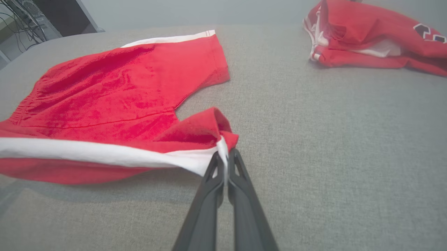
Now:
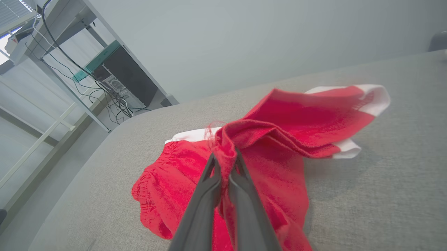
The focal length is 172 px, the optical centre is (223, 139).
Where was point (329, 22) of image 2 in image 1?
out of view
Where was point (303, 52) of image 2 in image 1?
[235, 16]
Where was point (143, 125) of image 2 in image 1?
[67, 44]
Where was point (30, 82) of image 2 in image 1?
out of view
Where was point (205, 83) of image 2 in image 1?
[144, 25]
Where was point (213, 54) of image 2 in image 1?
out of view
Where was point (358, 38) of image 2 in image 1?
[276, 16]
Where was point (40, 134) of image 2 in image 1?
out of view
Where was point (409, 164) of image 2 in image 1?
[255, 70]
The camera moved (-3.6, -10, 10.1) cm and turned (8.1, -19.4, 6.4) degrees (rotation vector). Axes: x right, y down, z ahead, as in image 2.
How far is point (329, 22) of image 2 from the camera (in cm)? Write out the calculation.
In image 1: out of view, so can't triangulate
Depth by eye: about 44.1 cm
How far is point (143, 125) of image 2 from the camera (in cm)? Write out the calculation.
In image 1: (67, 44)
Lens distortion: too large to triangulate
Depth by eye: about 47.0 cm
